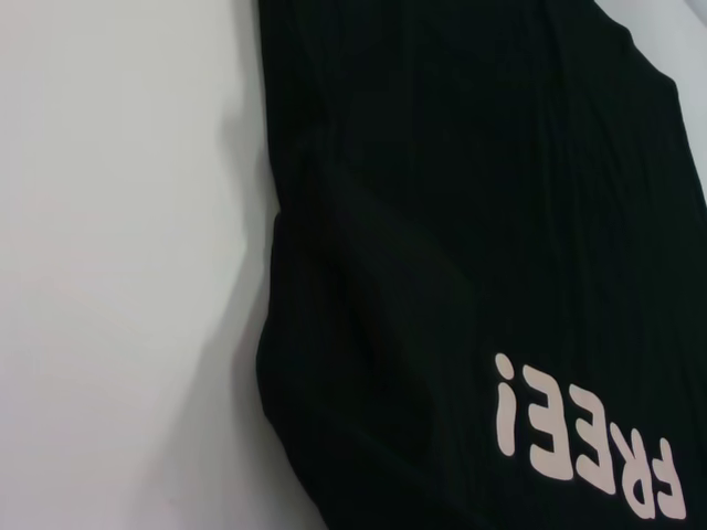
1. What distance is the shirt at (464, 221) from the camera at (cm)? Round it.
36 cm
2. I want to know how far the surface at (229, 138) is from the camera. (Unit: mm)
268 mm
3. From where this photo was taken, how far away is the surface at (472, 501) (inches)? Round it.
11 in
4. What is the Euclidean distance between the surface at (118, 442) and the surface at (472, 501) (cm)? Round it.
15 cm
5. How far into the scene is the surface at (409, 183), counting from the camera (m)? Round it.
0.33 m
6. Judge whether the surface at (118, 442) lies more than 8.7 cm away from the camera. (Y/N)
Y
